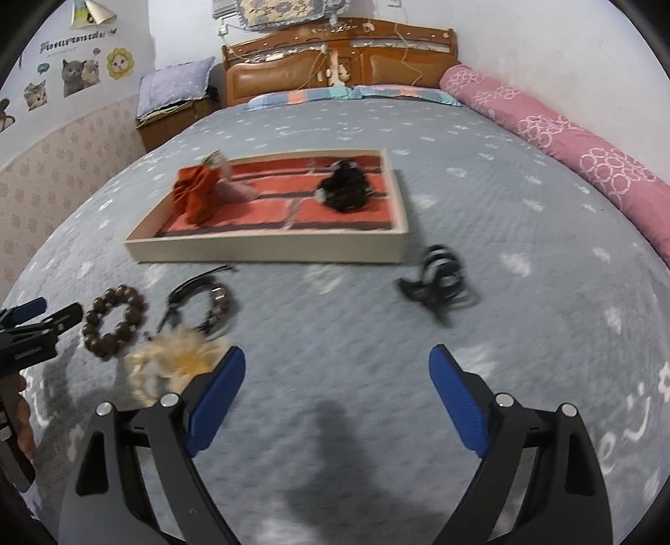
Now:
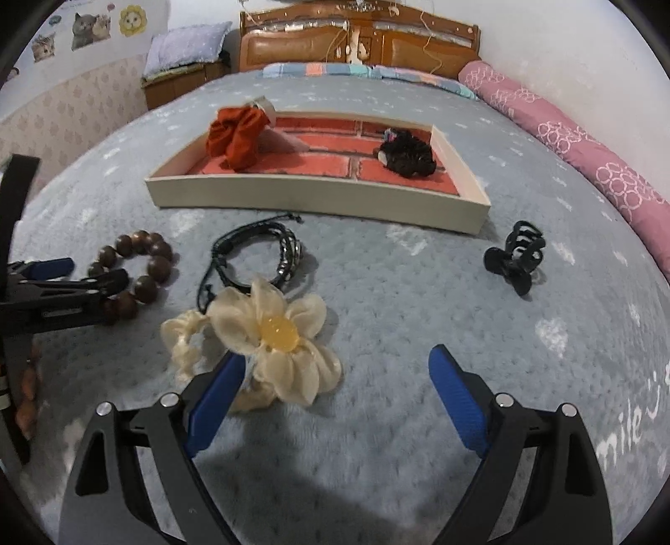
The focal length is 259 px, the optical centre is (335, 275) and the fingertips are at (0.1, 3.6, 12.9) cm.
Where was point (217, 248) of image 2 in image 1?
[170, 299]
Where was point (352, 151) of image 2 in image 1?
[297, 191]
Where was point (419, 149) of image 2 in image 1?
[353, 181]
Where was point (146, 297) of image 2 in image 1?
[125, 338]
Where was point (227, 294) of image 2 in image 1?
[158, 337]
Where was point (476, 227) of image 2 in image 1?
[396, 256]
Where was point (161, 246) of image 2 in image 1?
[135, 297]
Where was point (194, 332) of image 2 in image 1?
[146, 362]
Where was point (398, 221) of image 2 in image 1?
[319, 261]
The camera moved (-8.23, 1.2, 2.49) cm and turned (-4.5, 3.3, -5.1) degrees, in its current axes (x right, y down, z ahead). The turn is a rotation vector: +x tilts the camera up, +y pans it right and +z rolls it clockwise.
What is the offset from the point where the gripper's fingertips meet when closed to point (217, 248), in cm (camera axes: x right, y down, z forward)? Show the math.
Match in image 1: (170, 299)
Lens distortion: too large to triangulate
Estimated depth ≈ 17.4 cm
Right of the camera ≈ -8.7 cm
Down from the camera ≈ -1.9 cm
From the fingertips = (right, down, depth) - fingertips = (-8.7, -1.9, 17.4) - (0.1, 3.6, 12.9) = (-8.8, -5.5, 4.5) cm
Between the fingers? no
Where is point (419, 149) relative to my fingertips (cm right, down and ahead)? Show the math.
Match in image 1: (353, 181)
Lens distortion: too large to triangulate
Estimated depth ≈ 26.6 cm
Right of the camera ≈ 9.8 cm
Down from the camera ≈ -14.8 cm
From the fingertips = (right, down, depth) - fingertips = (9.8, -14.8, 26.6) - (0.1, 3.6, 12.9) = (9.7, -18.4, 13.7) cm
Between the fingers? no
